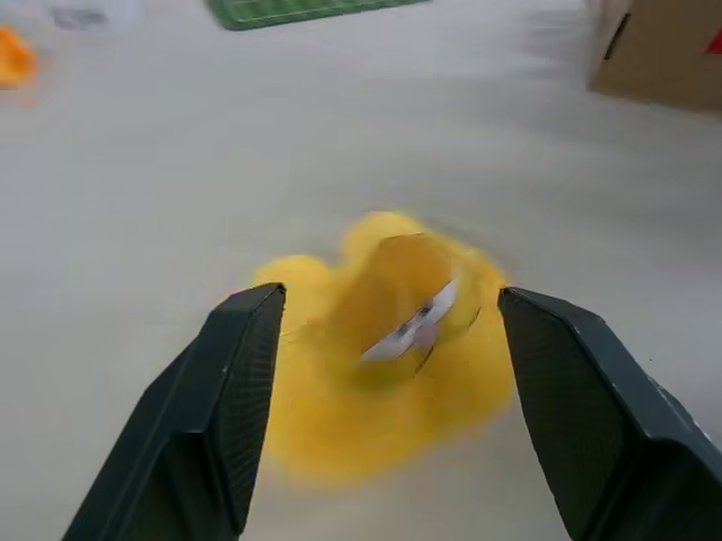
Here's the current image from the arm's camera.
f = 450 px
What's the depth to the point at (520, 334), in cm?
approx. 9.5cm
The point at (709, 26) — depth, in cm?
approx. 27.0cm
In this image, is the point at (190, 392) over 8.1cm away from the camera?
no
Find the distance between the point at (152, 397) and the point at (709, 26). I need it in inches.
approx. 14.3in
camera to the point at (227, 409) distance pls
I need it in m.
approx. 0.063m
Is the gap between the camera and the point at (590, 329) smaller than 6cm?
no
